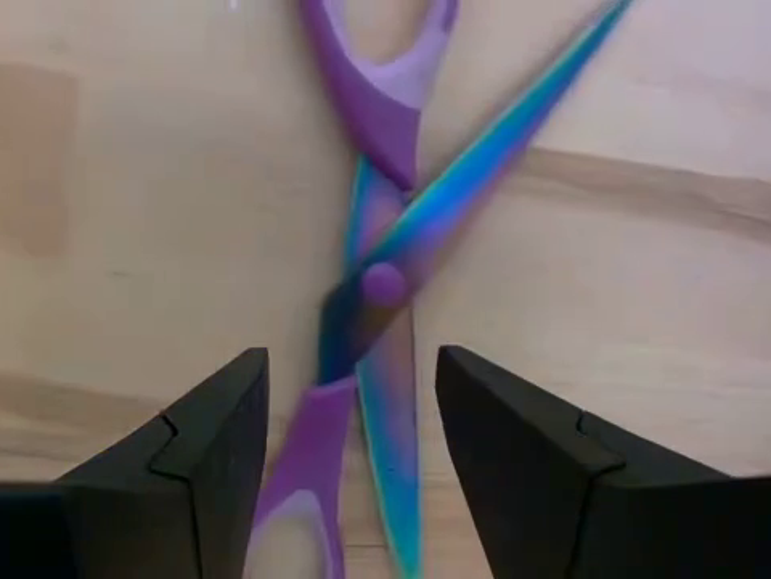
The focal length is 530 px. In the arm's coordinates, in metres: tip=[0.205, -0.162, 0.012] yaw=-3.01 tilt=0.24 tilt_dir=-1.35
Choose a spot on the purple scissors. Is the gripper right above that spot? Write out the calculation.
Purple scissors: at (375, 306)
Where the gripper would land: (360, 350)
Gap right in the image: about 0.003 m
Gap up in the image: about 0.011 m
Image right, in the arm's axes = (cos(yaw), sin(yaw)) = (cos(-3.01), sin(-3.01)) = (-0.991, -0.131)
Image up, in the arm's axes = (-sin(yaw), cos(yaw)) = (0.131, -0.991)
Move = gap right * image right + gap up * image up = 0.003 * (-0.991, -0.131) + 0.011 * (0.131, -0.991) = (-0.002, -0.011) m
Target = tip + move = (0.205, -0.162) + (-0.002, -0.011) = (0.203, -0.173) m
Distance to move = sqrt((-0.002)^2 + (-0.011)^2) = 0.011 m
Lined up (within 0.02 m)? 0.011 < 0.02, so yes
